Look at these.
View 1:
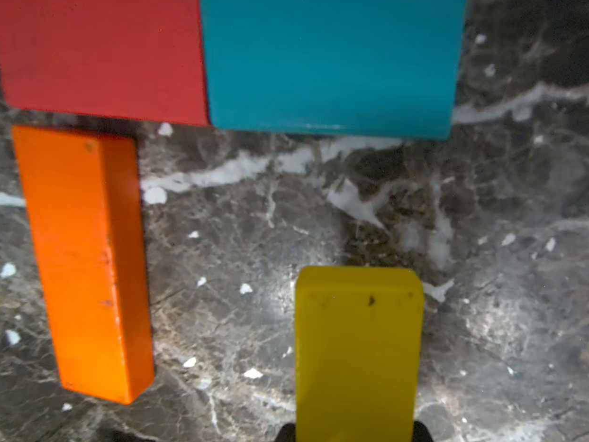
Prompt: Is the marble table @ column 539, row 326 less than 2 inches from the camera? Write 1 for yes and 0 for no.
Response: 0

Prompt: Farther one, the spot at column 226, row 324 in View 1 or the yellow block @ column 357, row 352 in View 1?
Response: spot at column 226, row 324 in View 1

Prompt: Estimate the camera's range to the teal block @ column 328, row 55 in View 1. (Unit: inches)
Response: 3.0

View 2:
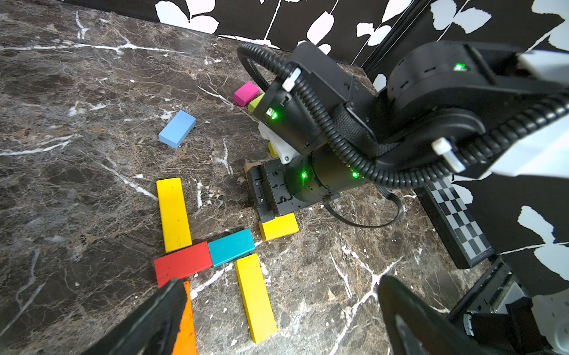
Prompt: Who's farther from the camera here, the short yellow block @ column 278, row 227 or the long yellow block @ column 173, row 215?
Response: short yellow block

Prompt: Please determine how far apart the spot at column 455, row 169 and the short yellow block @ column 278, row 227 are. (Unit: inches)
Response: 9.1

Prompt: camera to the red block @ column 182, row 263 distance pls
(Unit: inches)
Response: 9.3

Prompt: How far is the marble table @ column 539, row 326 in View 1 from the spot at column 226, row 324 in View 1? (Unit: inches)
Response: 4.2

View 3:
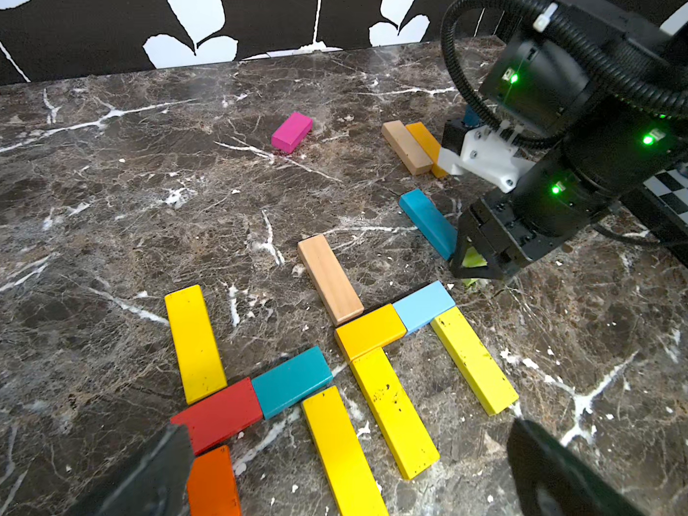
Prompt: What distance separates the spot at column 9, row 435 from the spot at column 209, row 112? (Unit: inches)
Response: 14.6

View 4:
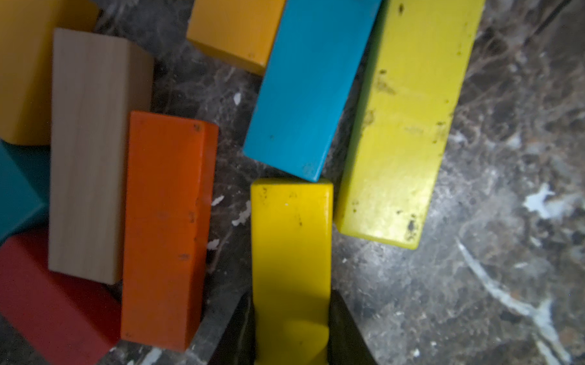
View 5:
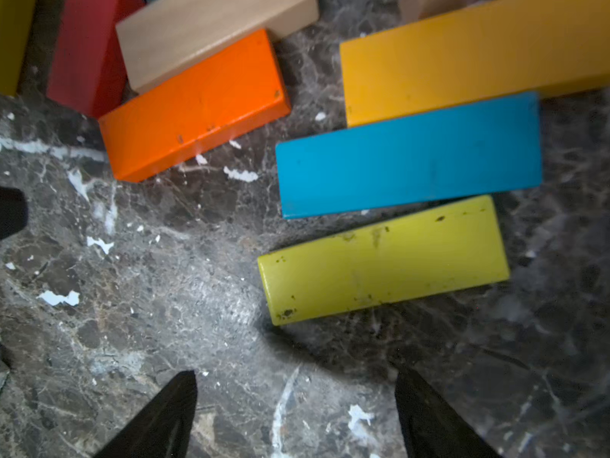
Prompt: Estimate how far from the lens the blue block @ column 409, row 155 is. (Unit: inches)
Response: 3.9

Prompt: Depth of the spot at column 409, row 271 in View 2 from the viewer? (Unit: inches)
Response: 16.3

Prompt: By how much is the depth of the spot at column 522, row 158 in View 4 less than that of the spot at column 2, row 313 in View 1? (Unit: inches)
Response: 2.7

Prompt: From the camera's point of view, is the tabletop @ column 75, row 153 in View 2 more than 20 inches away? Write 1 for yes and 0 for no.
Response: 0

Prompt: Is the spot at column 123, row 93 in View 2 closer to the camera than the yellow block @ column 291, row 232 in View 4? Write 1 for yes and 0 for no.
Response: 0

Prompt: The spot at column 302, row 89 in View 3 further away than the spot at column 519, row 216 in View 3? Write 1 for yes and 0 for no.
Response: 1

